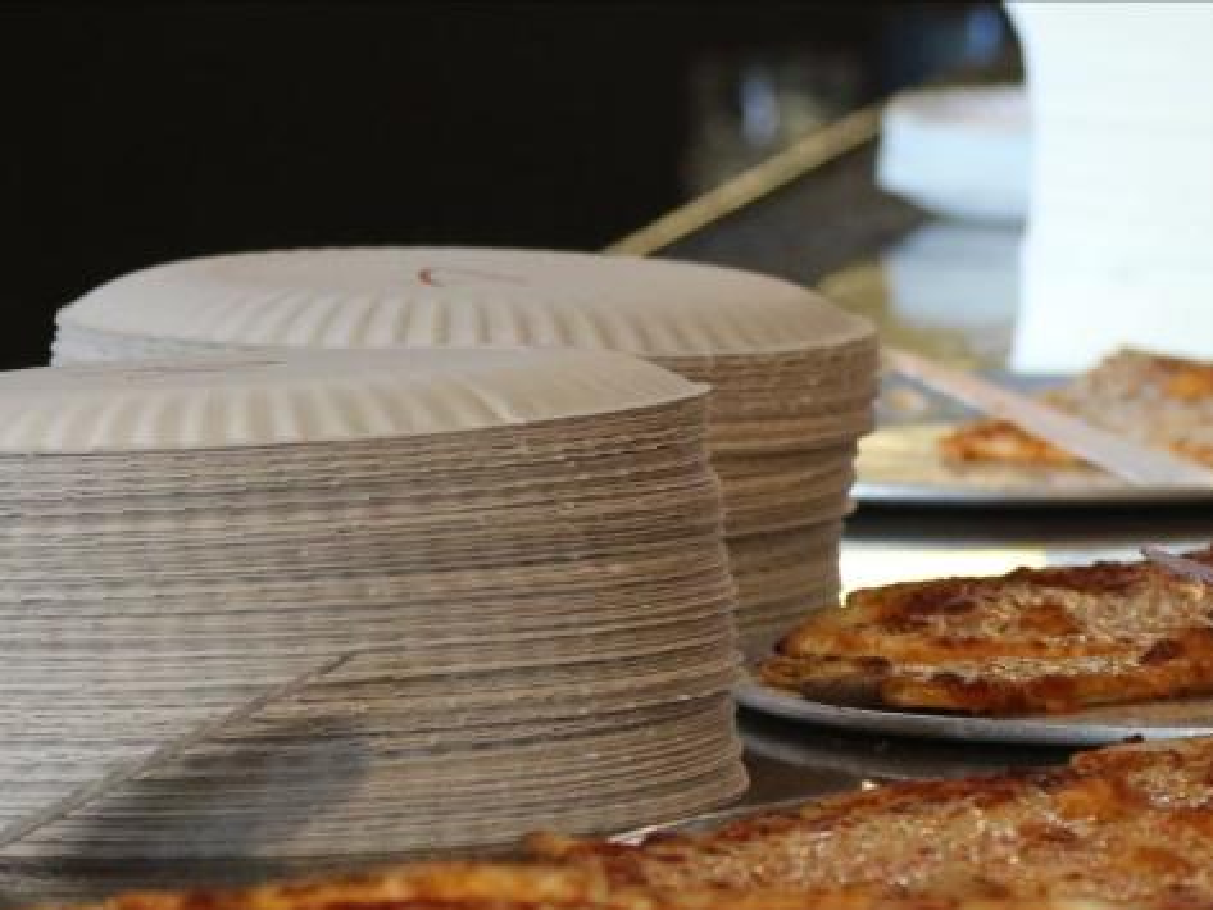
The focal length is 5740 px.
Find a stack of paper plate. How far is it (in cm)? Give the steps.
Location: (562, 303)
Edge pixels: (85, 296), (855, 434)
Size in the image = √((855 − 85)² + (434 − 296)²) = 782 px
Real size ≈ 24.0 cm
Distance from the camera = focal length × real size / size in the image = 5740 × 24.0 / 782 = 176.2 cm
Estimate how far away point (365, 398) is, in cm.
147.1
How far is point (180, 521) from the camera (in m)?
1.45
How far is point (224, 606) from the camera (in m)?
1.46
